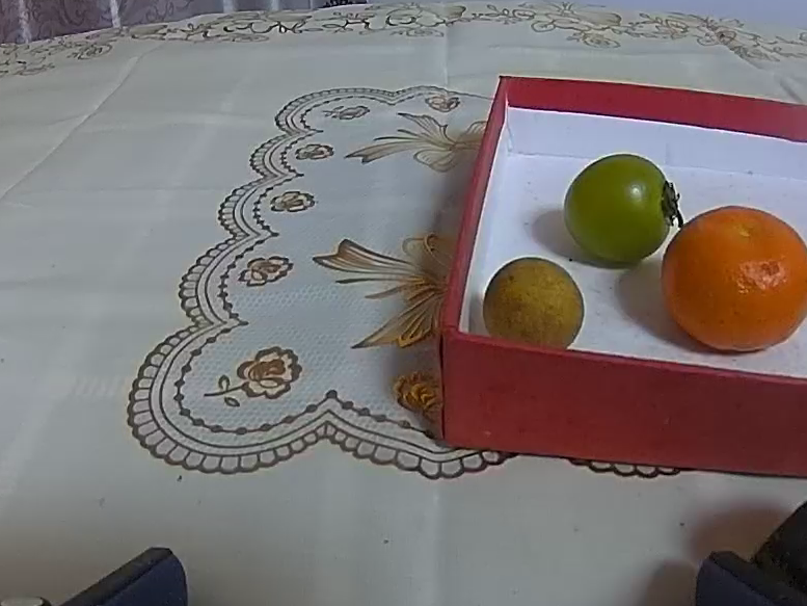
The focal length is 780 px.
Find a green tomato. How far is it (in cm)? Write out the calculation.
Position in the image: (622, 206)
Opposite edges: (575, 241), (663, 178)
Size in pixels = √((663 - 575)² + (241 - 178)²) = 108 px
Physical size ≈ 3.5 cm
Depth = focal length · physical size / size in pixels = 780 · 3.5 / 108 = 25.3 cm
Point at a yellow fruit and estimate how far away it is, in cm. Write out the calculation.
Position in the image: (530, 305)
Opposite edges: (486, 291), (582, 310)
Size in pixels = √((582 - 486)² + (310 - 291)²) = 98 px
Physical size ≈ 2.6 cm
Depth = focal length · physical size / size in pixels = 780 · 2.6 / 98 = 20.7 cm
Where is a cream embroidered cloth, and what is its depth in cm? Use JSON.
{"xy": [62, 309], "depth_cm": 23.7}
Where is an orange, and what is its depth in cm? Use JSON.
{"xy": [737, 275], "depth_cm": 19.7}
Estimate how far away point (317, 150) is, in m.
0.336
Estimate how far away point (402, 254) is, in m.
0.260
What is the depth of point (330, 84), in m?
0.409
